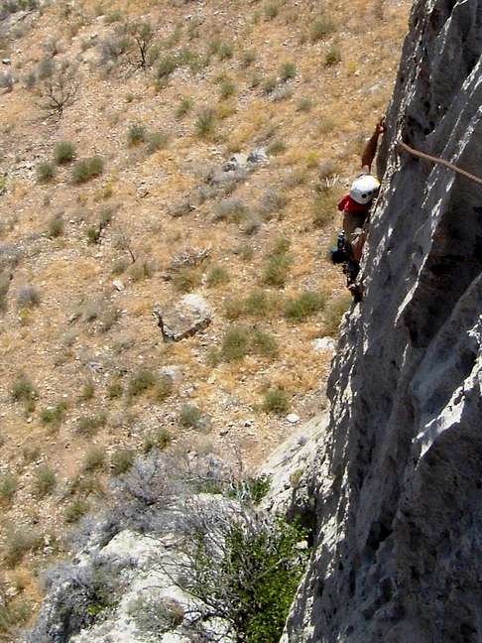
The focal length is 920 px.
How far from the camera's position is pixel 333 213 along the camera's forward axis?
12115 millimetres

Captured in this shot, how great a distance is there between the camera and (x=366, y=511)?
16.8ft

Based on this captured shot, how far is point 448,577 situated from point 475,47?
2.64 m

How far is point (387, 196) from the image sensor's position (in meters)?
6.10

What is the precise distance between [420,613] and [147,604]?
393 cm

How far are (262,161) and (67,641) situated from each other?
283 inches

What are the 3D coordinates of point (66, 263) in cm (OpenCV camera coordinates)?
(-245, -85, 1343)

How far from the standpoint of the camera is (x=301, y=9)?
49.4 feet

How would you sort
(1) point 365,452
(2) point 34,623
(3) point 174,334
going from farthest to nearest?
(3) point 174,334 > (2) point 34,623 > (1) point 365,452

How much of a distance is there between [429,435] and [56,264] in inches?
396

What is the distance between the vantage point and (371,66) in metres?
13.4

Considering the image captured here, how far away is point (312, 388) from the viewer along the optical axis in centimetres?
1074

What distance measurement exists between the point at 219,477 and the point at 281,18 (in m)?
8.80

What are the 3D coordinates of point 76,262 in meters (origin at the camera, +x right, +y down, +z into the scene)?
(-2.30, -0.86, 13.37)

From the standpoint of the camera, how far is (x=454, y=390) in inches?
161

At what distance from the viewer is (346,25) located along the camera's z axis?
1425 cm

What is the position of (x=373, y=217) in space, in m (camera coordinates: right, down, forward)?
(0.99, -0.78, 6.86)

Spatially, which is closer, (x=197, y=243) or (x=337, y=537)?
(x=337, y=537)

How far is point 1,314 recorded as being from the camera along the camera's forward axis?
1336 cm

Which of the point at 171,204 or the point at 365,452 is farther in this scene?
the point at 171,204

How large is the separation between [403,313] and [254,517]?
3.63 metres

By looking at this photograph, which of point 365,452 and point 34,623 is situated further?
point 34,623

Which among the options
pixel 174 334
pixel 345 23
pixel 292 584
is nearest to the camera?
pixel 292 584
